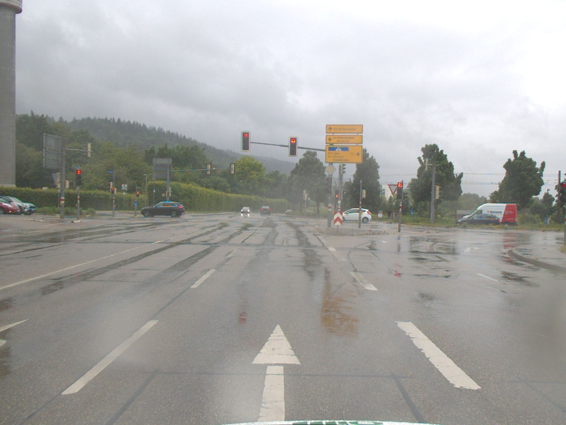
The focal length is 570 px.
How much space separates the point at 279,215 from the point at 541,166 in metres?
41.9

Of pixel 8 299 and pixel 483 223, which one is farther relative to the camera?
pixel 483 223

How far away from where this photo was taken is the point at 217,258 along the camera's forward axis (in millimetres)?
16223

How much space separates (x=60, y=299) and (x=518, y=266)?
13.5m

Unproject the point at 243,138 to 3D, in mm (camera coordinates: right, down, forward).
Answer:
(-2740, -4947, 40042)

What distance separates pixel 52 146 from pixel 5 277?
1383 inches

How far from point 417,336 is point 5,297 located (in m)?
6.58

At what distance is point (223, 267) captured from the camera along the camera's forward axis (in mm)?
13995

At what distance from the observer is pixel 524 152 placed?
2718 inches

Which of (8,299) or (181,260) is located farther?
(181,260)

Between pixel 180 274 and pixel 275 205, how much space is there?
2793cm

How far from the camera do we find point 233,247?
20.7 meters

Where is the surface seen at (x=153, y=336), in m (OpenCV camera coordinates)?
(-1.49, 1.37, 6.69)

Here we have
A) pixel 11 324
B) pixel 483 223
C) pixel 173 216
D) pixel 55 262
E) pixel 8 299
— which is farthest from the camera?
pixel 173 216

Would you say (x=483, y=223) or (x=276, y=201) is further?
(x=483, y=223)

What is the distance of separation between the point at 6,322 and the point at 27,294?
261 centimetres

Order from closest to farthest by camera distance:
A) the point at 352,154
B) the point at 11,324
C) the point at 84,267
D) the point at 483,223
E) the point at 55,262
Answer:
the point at 11,324 < the point at 84,267 < the point at 55,262 < the point at 352,154 < the point at 483,223

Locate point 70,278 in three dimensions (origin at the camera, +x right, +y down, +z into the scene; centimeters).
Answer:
(-426, 126, 1168)

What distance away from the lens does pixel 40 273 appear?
484 inches

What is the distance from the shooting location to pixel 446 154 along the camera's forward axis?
239ft

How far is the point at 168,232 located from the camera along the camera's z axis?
29.0 m

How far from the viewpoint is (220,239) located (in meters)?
24.5

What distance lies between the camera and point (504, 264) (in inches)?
709
